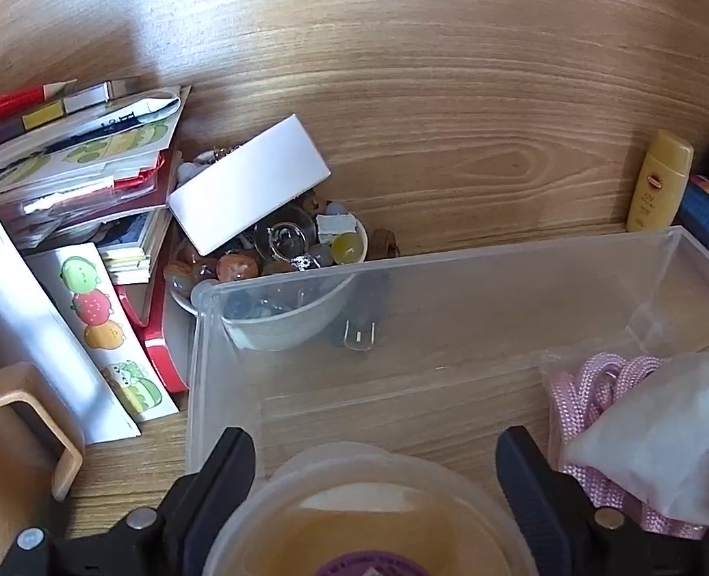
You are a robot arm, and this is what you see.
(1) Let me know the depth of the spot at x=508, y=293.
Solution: 19.3 cm
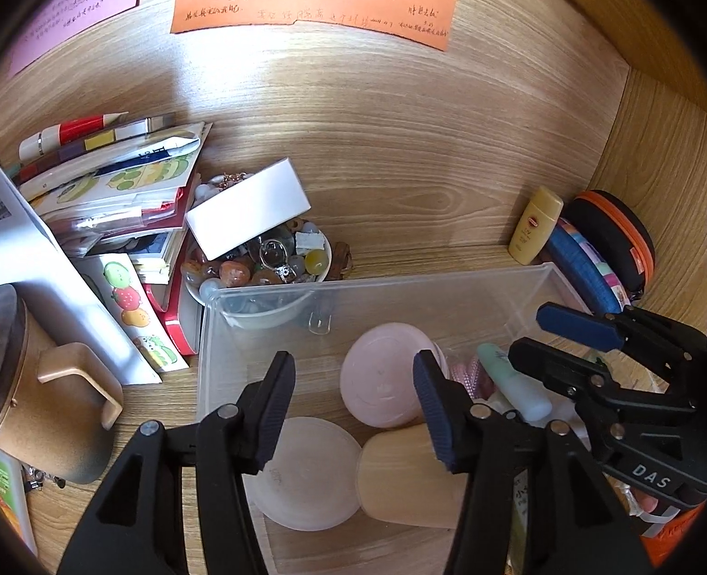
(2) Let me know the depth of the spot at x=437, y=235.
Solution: 30.5 cm
